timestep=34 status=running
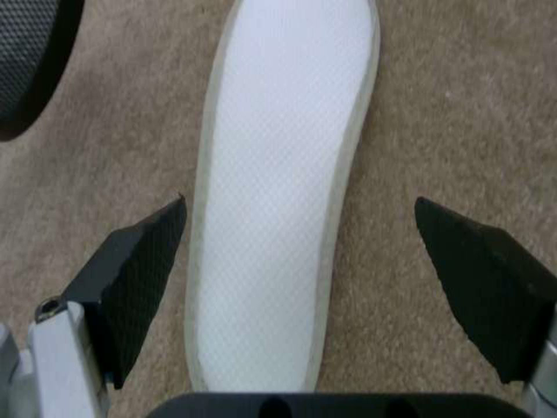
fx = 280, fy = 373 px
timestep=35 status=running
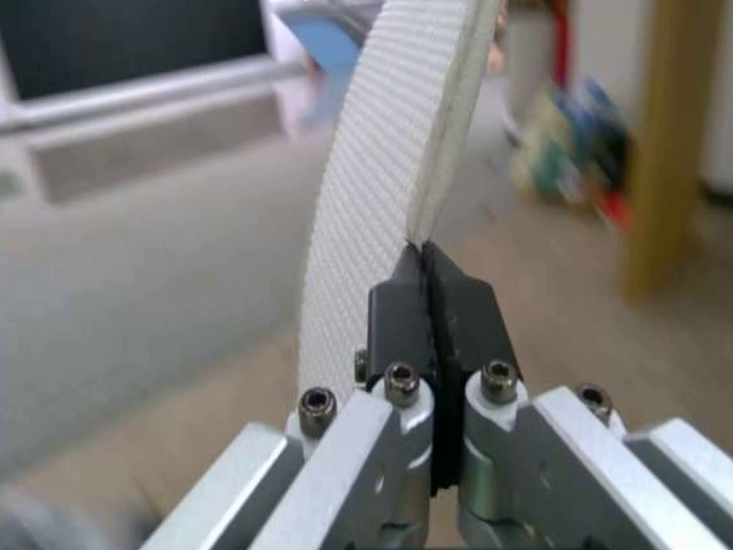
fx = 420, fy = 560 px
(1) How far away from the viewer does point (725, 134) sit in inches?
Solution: around 50.1 inches
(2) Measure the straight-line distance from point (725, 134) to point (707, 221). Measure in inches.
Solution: around 8.4 inches
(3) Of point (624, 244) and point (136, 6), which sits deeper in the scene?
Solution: point (136, 6)
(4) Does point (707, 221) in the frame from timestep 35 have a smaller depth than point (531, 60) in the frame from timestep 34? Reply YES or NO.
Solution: NO
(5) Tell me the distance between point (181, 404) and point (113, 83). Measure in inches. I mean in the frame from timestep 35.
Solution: around 162.4 inches
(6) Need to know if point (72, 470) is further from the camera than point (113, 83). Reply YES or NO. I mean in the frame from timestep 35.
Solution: NO
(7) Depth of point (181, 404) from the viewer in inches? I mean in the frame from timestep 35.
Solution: around 39.2 inches
